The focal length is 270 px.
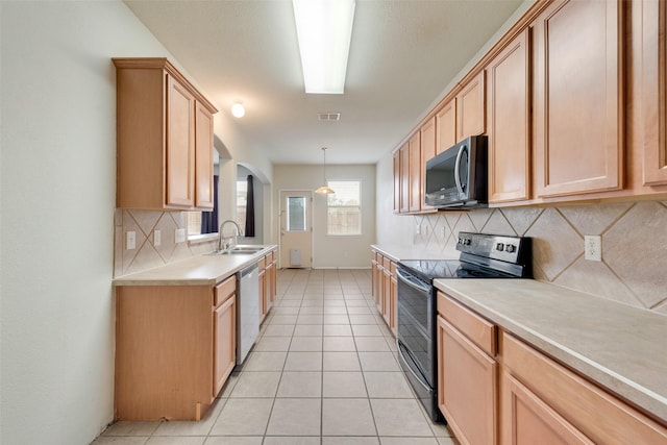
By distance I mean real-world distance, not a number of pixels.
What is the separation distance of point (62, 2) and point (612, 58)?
2354 millimetres

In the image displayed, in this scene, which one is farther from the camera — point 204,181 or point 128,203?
point 204,181

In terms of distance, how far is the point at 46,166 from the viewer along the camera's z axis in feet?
4.11

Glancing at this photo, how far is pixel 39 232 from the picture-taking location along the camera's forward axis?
122 cm

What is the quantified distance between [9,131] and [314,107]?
8.77ft

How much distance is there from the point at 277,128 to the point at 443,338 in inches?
142

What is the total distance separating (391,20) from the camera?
1.87m

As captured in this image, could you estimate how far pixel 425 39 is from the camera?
2.07 metres

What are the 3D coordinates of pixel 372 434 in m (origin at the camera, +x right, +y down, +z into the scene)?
(0.23, 1.23, 1.59)

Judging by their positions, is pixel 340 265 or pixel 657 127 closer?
pixel 657 127

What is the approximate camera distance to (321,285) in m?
5.22

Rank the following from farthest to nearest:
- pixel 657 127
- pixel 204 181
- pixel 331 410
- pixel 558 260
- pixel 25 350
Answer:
pixel 204 181, pixel 331 410, pixel 558 260, pixel 25 350, pixel 657 127

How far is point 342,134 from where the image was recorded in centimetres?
445

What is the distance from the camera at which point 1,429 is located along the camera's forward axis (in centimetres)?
107

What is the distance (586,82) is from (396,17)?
1.30m

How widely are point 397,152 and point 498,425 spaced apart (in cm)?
325

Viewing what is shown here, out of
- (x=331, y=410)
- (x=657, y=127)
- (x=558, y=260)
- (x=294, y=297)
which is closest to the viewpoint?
(x=657, y=127)

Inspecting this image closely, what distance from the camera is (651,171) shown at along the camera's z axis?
81 cm

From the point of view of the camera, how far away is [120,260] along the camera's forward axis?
5.68ft

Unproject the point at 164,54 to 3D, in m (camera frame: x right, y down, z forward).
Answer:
(-1.34, -1.33, 2.17)

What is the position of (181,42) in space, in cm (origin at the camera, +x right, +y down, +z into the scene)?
(-117, -140, 212)

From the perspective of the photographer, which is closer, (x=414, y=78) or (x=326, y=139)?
(x=414, y=78)

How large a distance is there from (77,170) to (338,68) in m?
2.06
